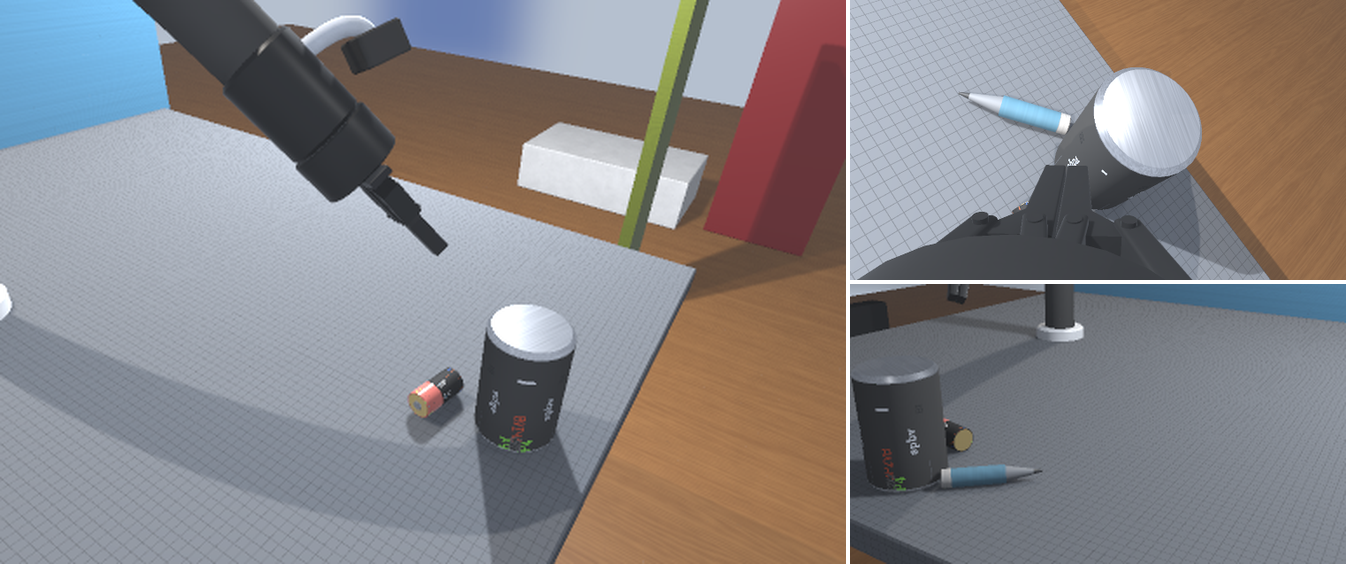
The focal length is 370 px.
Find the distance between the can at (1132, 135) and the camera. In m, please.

0.22 metres.

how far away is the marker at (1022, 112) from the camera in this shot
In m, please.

0.30 metres.

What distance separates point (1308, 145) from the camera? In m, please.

1.44 metres.

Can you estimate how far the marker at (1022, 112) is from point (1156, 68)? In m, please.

1.08 metres.

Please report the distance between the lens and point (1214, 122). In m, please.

1.32 metres.

